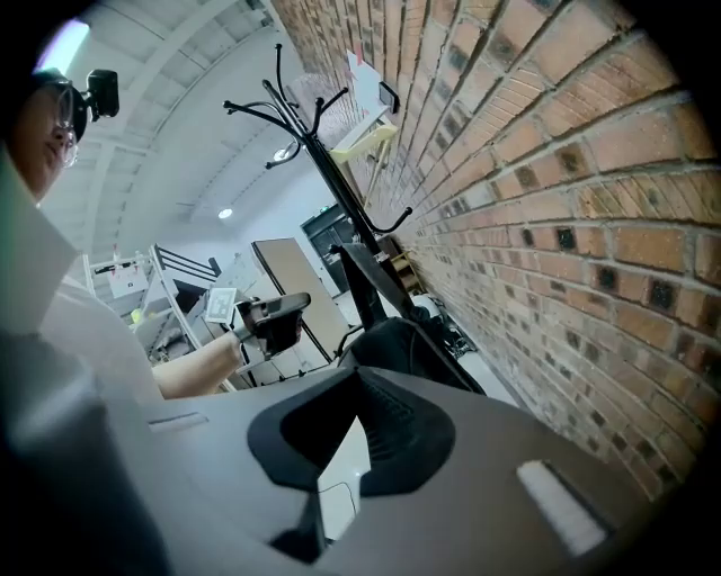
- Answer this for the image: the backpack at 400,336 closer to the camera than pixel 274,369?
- Yes
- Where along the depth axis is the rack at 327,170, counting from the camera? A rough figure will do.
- 39 cm
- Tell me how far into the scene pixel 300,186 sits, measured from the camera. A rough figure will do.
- 519 cm
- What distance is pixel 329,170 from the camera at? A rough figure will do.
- 39 cm
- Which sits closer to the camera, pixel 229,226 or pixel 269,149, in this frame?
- Pixel 269,149
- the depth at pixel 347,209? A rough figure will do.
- 40 cm
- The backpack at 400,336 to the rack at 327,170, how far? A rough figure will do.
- 47 cm
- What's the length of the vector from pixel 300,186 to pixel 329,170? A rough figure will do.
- 607 cm
